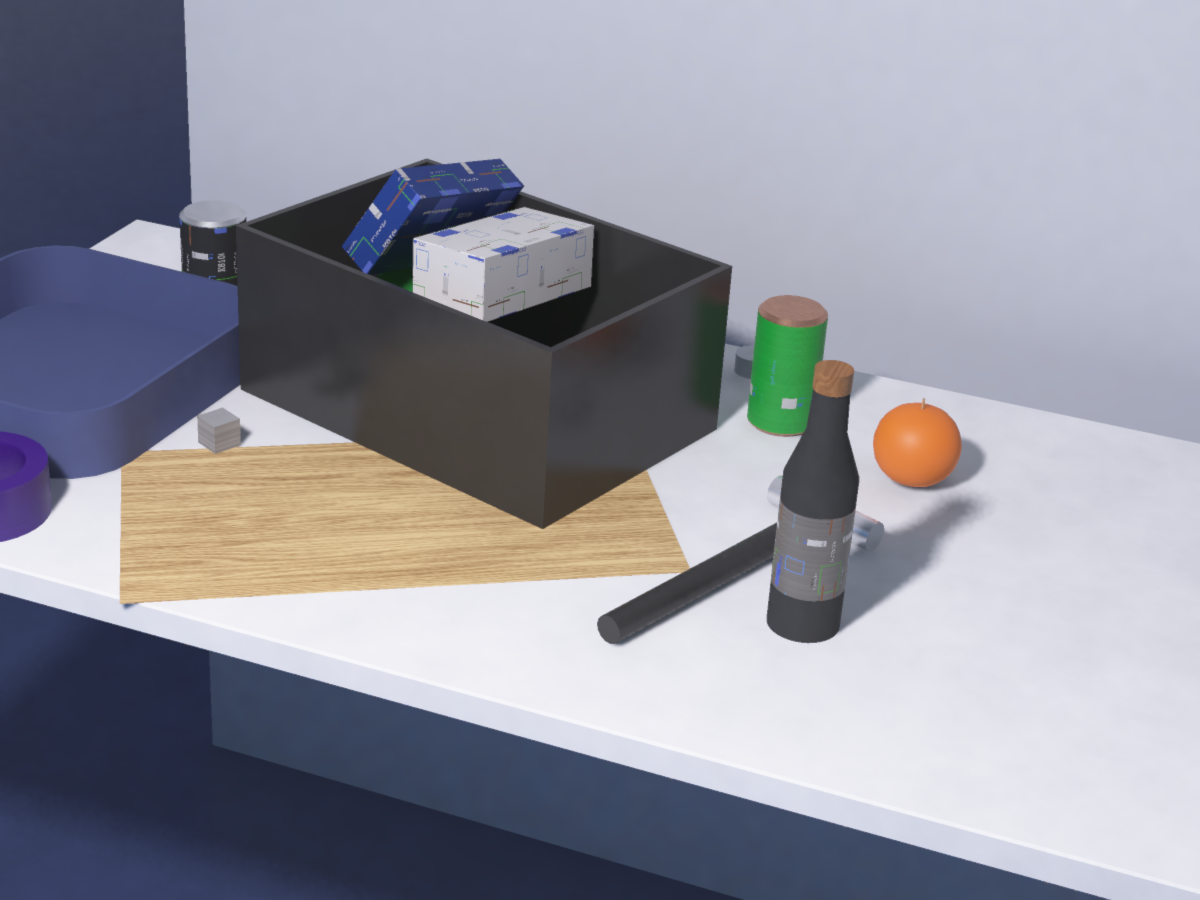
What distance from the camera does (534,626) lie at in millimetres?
1646

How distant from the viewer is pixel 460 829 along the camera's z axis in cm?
272.1

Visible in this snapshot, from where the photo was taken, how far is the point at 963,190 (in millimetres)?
2119

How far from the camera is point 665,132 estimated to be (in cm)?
221.0

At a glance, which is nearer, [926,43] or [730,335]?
[926,43]

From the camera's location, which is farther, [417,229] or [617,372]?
[417,229]

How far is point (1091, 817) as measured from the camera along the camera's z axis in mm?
1469

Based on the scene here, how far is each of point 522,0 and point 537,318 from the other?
15.07 inches

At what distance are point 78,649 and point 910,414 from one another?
1615 millimetres

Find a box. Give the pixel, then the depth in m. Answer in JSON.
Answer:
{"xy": [427, 209], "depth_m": 1.888}

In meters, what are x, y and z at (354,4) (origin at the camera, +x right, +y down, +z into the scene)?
(-0.272, -0.494, 2.277)

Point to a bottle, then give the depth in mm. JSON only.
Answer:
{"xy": [816, 516], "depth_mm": 1592}

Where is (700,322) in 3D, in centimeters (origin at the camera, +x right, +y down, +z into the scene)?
(9.2, -11.6, 187.2)

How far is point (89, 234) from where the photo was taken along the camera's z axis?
14.446ft

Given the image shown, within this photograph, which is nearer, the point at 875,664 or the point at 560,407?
the point at 875,664

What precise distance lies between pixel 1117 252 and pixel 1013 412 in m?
0.21

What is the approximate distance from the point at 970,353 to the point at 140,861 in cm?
124.7

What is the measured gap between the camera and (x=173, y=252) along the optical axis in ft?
7.42

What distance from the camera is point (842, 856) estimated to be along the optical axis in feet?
8.35
